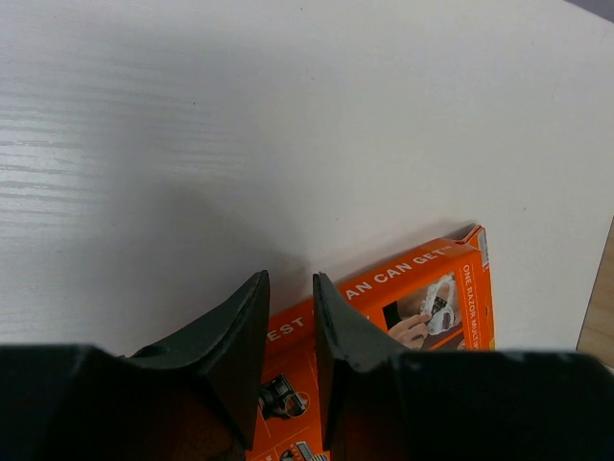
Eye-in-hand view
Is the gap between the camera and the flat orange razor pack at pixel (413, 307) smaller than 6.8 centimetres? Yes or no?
No
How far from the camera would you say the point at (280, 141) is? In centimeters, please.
Around 14.4 centimetres
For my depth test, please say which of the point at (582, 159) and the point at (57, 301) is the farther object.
The point at (582, 159)
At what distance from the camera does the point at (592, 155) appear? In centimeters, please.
Around 23.1 centimetres
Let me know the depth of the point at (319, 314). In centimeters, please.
Around 10.0 centimetres
